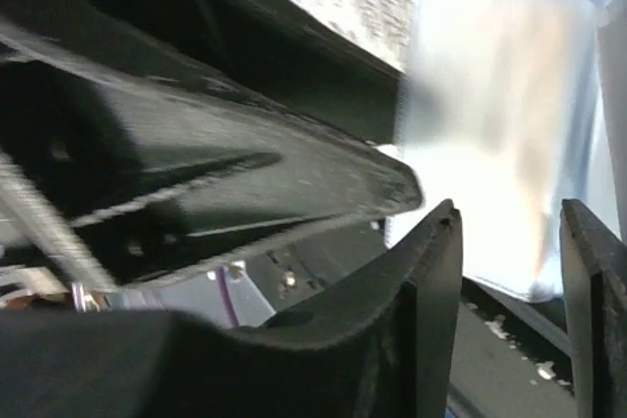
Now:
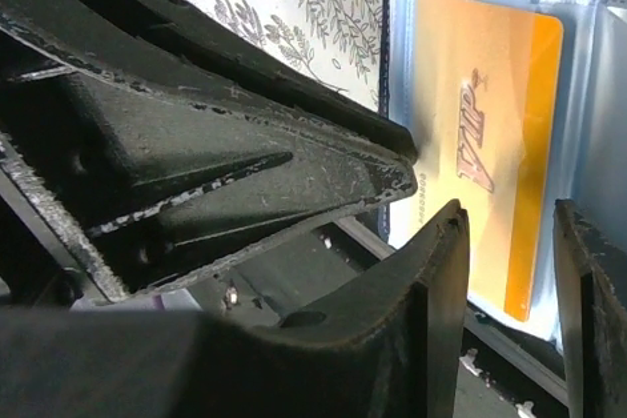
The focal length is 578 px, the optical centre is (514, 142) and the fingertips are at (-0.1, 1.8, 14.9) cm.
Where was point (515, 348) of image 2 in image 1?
[537, 315]
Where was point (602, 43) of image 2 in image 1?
[598, 30]
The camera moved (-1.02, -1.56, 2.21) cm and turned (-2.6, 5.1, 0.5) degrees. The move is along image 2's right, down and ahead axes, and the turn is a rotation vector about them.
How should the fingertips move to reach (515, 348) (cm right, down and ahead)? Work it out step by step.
Same point in image 1: (537, 315)
Lens distortion: small
Corrected for the turn = (537, 315) rotated by (2.6, -5.1, -0.5) degrees = (487, 287)
Parallax in y = 287 − 348 = -61 px
Pixels from centre = 287 − 142 = 145 px
Depth = (focal length × move down − pixels from centre × move ahead) / parallax = (578 × (-1.56) − 145 × 2.21) / (-61) = (-901.68 − 320.45) / (-61) = -1222.13 / (-61) = 20.0 cm
Right of the camera = (x − centre x) × depth / focal length = (515 − 514) × 20.0 / 578 = 0.0 cm
Down from the camera = (y − centre y) × depth / focal length = (348 − 142) × 20.0 / 578 = 7.1 cm
Offset = (right, down, depth) − fingertips = (0.0, 7.1, 20.0) − (-0.1, 1.8, 14.9) = (0.1, 5.3, 5.1) cm
Is that point where the fingertips would close? no
